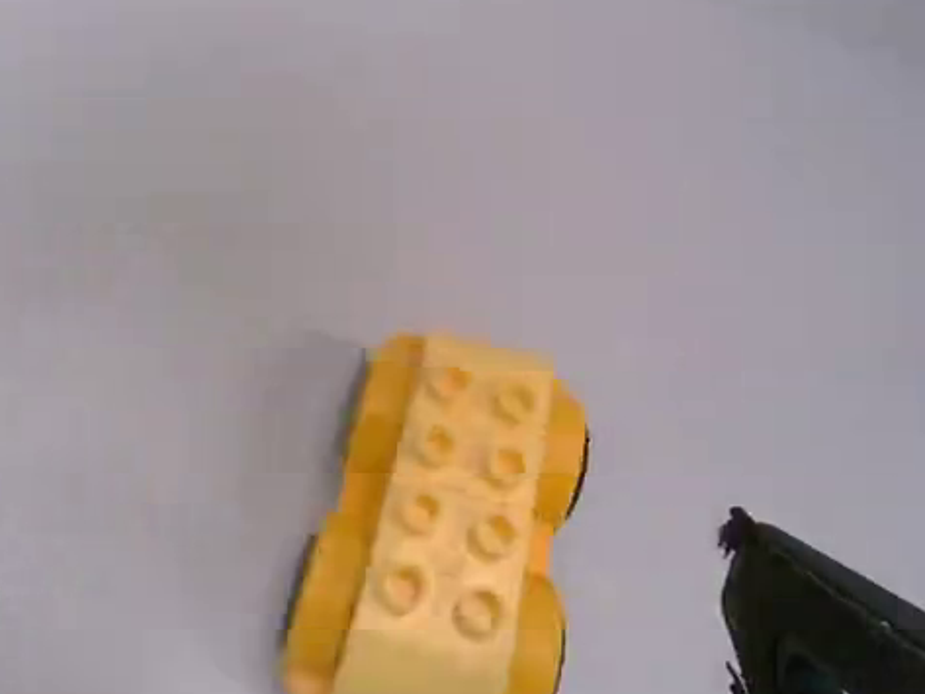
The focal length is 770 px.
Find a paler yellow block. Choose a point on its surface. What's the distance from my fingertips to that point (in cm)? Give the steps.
Where the fingertips would meet: at (355, 569), depth ≈ 9.5 cm
Paler yellow block: at (427, 618), depth ≈ 14.4 cm
Forward = object depth − fingertip depth = 14.4 − 9.5 = 4.9 cm
Right of the fingertips ≈ 1.4 cm
Down from the fingertips ≈ 2.7 cm
Total distance = √(forward² + right² + down²) = √(4.9² + 1.4² + 2.7²) = 5.8 cm
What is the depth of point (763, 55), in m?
0.321
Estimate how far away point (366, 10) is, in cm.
31.0
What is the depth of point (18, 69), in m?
0.271
